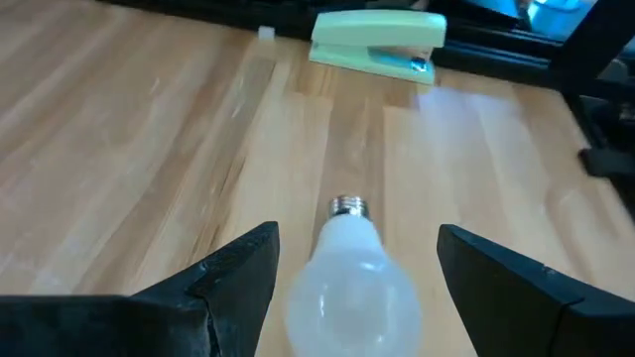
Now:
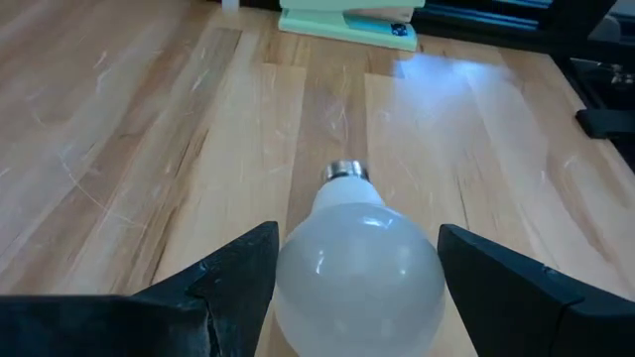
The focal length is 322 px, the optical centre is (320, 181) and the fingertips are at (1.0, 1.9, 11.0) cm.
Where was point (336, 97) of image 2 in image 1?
[358, 128]
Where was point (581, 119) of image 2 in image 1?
[584, 157]
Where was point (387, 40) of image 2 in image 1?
[407, 73]
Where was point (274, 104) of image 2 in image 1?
[303, 132]
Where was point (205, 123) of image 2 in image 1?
[244, 148]
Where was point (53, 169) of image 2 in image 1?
[119, 185]
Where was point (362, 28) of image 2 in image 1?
[384, 62]
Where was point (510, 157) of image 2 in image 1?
[512, 191]
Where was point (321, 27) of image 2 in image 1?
[347, 60]
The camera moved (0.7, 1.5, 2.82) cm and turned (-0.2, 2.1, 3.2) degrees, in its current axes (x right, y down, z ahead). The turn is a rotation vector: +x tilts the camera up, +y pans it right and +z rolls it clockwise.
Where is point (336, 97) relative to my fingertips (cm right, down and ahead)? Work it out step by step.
Same point in image 1: (358, 128)
Lens distortion: small
With the camera's turn undone = (358, 128) rotated by (0.2, -2.1, -3.2) degrees = (343, 125)
Shift in y = 125 − 97 = 28 px
Pixels from centre = 125 − 181 = -56 px
Depth = (focal length × move down − pixels from centre × move ahead) / shift = (322 × 1.5 − (-56) × 2.82) / 28 = (483 − (-157.92)) / 28 = 640.92 / 28 = 22.9 cm
Right of the camera = (x − centre x) × depth / focal length = (336 − 320) × 22.9 / 322 = 1.1 cm
Down from the camera = (y − centre y) × depth / focal length = (97 − 181) × 22.9 / 322 = -6.0 cm
Offset = (right, down, depth) − fingertips = (1.1, -6.0, 22.9) − (1.0, 1.9, 11.0) = (0.1, -7.9, 11.9) cm
Would the fingertips close on that exact spot? no
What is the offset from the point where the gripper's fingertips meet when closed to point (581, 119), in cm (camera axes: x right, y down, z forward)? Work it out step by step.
Same point in image 1: (584, 157)
Lens distortion: small
With the camera's turn undone = (584, 157) rotated by (0.2, -2.1, -3.2) degrees = (563, 143)
Shift in y = 143 − 119 = 24 px
Pixels from centre = 143 − 181 = -38 px
Depth = (focal length × move down − pixels from centre × move ahead) / shift = (322 × 1.5 − (-38) × 2.82) / 24 = (483 − (-107.16)) / 24 = 590.16 / 24 = 24.6 cm
Right of the camera ≈ 20.3 cm
Down from the camera ≈ -4.8 cm
Offset = (right, down, depth) − fingertips = (20.3, -4.8, 24.6) − (1.0, 1.9, 11.0) = (19.3, -6.7, 13.6) cm
Would the fingertips close on that exact spot? no
